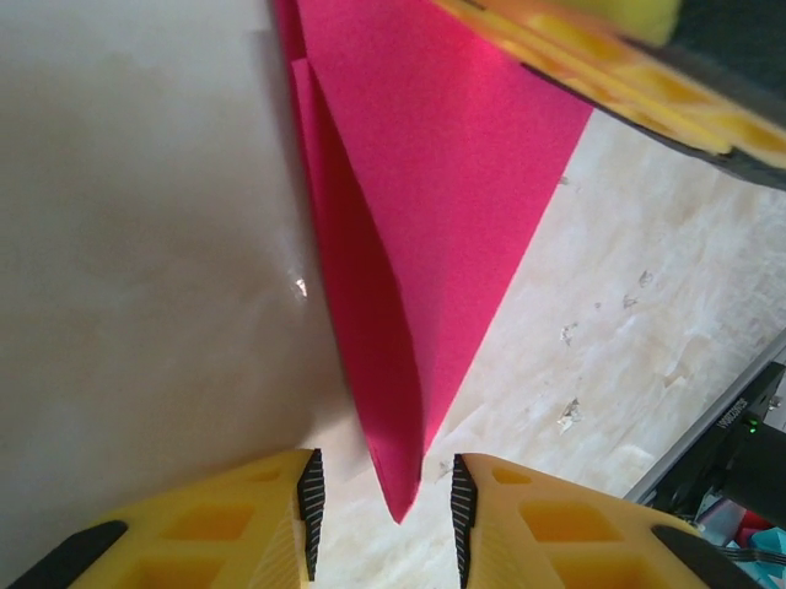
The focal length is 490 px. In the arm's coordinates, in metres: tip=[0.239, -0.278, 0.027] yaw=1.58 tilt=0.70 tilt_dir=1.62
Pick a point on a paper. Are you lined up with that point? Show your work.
Paper: at (437, 146)
Where the gripper would land if it went straight down: (360, 449)
Error right in the image ≈ 0.013 m
Error up in the image ≈ 0.061 m
Image right, in the arm's axes = (cos(yaw), sin(yaw)) = (cos(1.58), sin(1.58)) = (-0.009, 1.000)
Image up, in the arm's axes = (-sin(yaw), cos(yaw)) = (-1.000, -0.009)
Move = error right × image right + error up × image up = 0.013 × (-0.009, 1.000) + 0.061 × (-1.000, -0.009) = (-0.061, 0.012) m
Goal = tip + move = (0.239, -0.278) + (-0.061, 0.012) = (0.178, -0.266) m
Distance to move = √((-0.061)² + 0.012²) = 0.062 m
Lined up (within 0.02 m)? 0.062 ≥ 0.02, so no
